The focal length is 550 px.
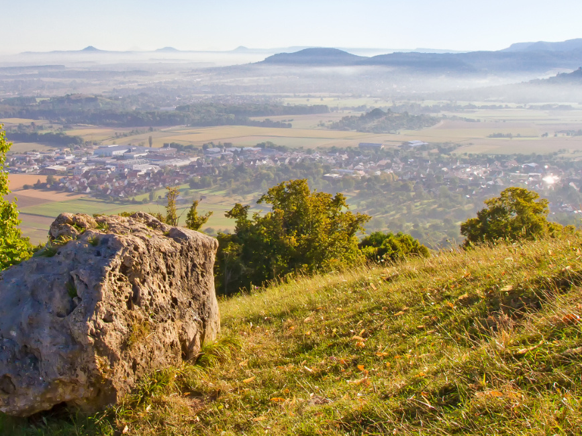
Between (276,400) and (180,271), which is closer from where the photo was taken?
(276,400)

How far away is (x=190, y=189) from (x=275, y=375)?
7072 centimetres

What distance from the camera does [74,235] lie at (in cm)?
745

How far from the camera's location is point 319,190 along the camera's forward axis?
249ft

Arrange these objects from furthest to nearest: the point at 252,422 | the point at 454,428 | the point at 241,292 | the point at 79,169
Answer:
the point at 79,169, the point at 241,292, the point at 252,422, the point at 454,428

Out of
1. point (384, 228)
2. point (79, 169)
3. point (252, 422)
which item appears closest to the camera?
point (252, 422)

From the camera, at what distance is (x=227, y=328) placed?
9.44 metres

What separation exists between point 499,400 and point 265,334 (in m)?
4.58

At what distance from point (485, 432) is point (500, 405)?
14.8 inches

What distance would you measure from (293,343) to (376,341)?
4.22 feet

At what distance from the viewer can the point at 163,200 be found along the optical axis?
60408 millimetres

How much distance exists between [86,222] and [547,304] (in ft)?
20.2

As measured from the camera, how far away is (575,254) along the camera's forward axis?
8.40 m

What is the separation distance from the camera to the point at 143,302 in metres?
6.79

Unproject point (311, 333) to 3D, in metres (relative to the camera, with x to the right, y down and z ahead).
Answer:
(0.26, 1.71, 8.22)

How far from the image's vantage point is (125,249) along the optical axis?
6.72 metres

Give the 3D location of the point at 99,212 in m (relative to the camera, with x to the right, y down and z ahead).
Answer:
(-18.75, -0.53, 52.13)

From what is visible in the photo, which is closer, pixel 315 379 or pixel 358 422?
pixel 358 422

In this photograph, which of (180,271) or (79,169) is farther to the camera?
(79,169)

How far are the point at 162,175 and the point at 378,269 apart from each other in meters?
67.5

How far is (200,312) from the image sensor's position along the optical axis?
7853mm

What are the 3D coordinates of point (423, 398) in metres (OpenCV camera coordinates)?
(1.17, 1.63, 5.10)

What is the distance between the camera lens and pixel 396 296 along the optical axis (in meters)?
8.84
